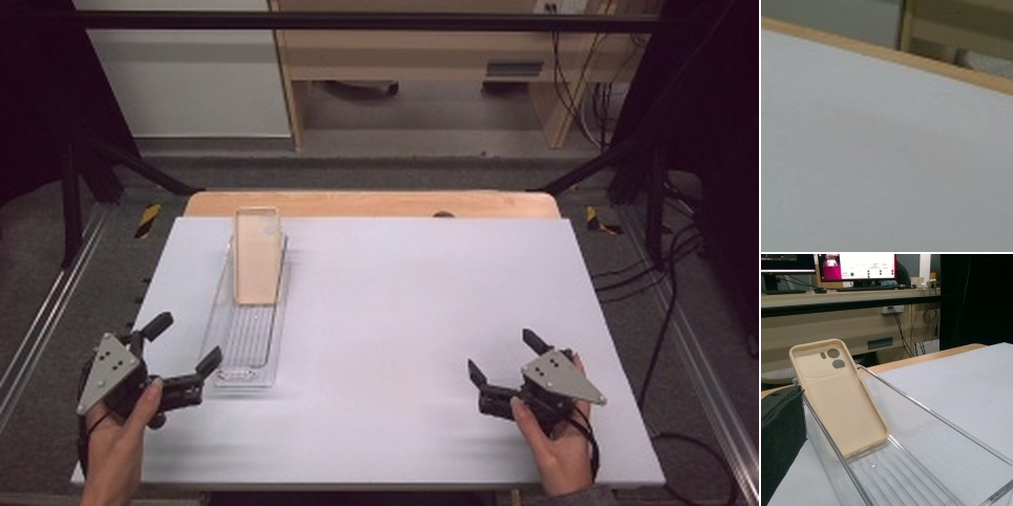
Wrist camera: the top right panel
Query: Would you say pixel (914, 31) lies more than 350 cm from where the camera is?
Result: No
Query: Work out how much farther pixel (899, 145) lies from the camera than pixel (1000, 232) does. I need it in centimeters. Number only.
Result: 7.1
Query: What's the distance from my viewpoint to pixel (932, 192)? I need it in centimeters. Number only.
Result: 29.2
Query: Which is closer to where the photo was taken from, pixel (904, 89) or pixel (904, 59)?
Result: pixel (904, 89)
Query: Give me the depth of pixel (855, 194). I need it in centimeters. Number only.
Result: 28.0
Query: How far apart, point to point, are pixel (904, 59) and pixel (932, 192)? I need it in centimeters. Number only.
Result: 28.5
